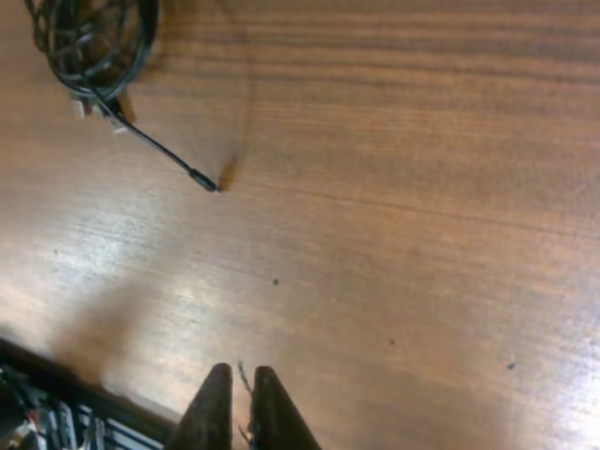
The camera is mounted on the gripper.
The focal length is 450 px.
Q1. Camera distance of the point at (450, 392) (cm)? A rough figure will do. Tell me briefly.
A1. Approximately 29 centimeters.

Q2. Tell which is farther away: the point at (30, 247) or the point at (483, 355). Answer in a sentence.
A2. My answer is the point at (30, 247).

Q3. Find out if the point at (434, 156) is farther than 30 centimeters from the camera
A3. no

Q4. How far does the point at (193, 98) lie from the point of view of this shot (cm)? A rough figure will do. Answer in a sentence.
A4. Its depth is about 30 centimeters.

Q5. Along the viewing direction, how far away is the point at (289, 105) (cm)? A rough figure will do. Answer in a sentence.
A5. I'd estimate 28 centimeters.

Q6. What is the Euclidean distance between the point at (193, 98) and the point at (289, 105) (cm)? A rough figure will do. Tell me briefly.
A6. Straight line: 7 centimeters.

